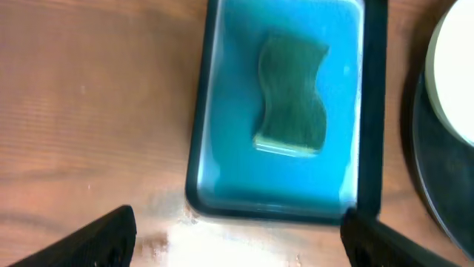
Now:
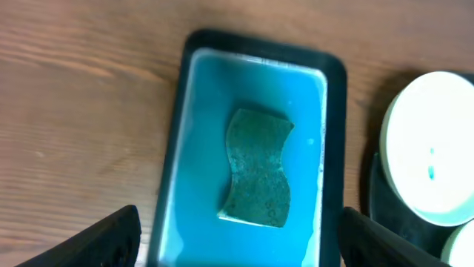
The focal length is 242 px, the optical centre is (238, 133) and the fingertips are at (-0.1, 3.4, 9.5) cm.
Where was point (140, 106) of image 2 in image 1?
[171, 39]
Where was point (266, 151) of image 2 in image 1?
[299, 78]
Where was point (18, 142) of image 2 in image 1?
[62, 82]
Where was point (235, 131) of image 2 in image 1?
[267, 58]
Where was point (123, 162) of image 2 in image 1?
[158, 94]
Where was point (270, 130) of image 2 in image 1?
[303, 56]
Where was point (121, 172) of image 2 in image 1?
[157, 103]
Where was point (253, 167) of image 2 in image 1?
[287, 94]
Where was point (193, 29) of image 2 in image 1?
out of view
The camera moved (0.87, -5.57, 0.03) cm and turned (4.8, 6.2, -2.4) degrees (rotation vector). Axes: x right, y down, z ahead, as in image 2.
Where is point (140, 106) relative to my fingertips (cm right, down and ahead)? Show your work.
Match in image 1: (171, 39)
Lens distortion: small
With the camera's turn undone = (171, 39) rotated by (-4.8, -6.2, 2.4) degrees = (148, 56)
Parallax in y = 56 − 106 = -50 px
Pixels from centre = 56 − 133 = -77 px
Depth = (focal length × move down − pixels from centre × move ahead) ÷ parallax = (242 × (-5.57) − (-77) × 0.03) ÷ (-50) = (-1347.94 − (-2.31)) ÷ (-50) = -1345.63 ÷ (-50) = 26.9 cm
Right of the camera ≈ -11.1 cm
Down from the camera ≈ -3.1 cm
Offset = (right, down, depth) − fingertips = (-11.1, -3.1, 26.9) − (-0.1, 3.4, 9.5) = (-11.0, -6.5, 17.4) cm
Is that point where the fingertips would close? no
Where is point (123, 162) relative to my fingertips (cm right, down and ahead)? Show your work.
Match in image 1: (158, 94)
Lens distortion: small
With the camera's turn undone = (158, 94) rotated by (-4.8, -6.2, 2.4) degrees = (130, 109)
Parallax in y = 109 − 162 = -53 px
Pixels from centre = 109 − 133 = -24 px
Depth = (focal length × move down − pixels from centre × move ahead) ÷ parallax = (242 × (-5.57) − (-24) × 0.03) ÷ (-53) = (-1347.94 − (-0.72)) ÷ (-53) = -1347.22 ÷ (-53) = 25.4 cm
Right of the camera ≈ -12.3 cm
Down from the camera ≈ 3.0 cm
Offset = (right, down, depth) − fingertips = (-12.3, 3.0, 25.4) − (-0.1, 3.4, 9.5) = (-12.2, -0.4, 15.9) cm
Is that point where the fingertips would close? no
